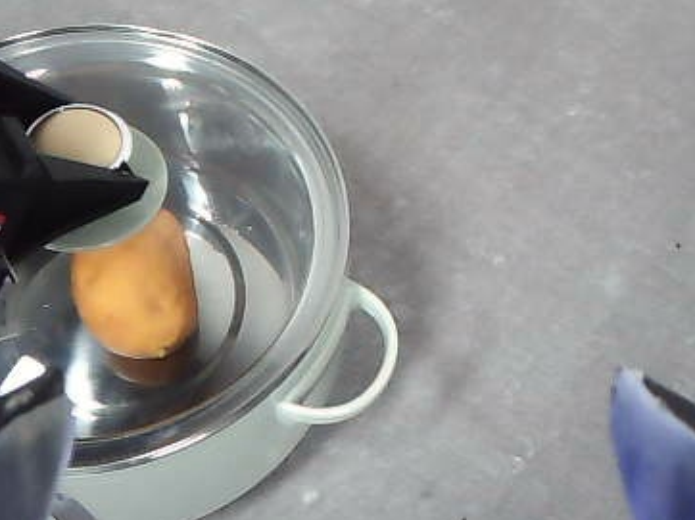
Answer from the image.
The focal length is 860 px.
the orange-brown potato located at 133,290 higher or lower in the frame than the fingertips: higher
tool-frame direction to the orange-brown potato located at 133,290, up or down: down
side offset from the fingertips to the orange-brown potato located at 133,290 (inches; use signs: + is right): -4.0
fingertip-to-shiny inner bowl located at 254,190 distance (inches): 13.7
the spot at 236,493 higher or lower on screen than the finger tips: lower
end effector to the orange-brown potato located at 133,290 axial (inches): 10.4
